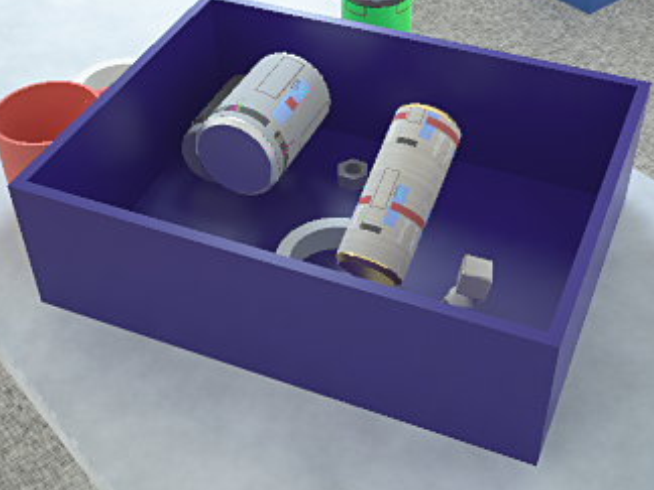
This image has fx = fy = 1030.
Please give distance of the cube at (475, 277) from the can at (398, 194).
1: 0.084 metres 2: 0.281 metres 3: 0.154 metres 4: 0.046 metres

1

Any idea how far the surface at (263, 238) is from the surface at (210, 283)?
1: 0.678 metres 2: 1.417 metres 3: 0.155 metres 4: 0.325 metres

3

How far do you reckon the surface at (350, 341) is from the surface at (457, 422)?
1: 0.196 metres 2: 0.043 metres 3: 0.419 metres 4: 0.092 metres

4

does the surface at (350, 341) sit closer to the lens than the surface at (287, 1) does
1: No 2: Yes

2

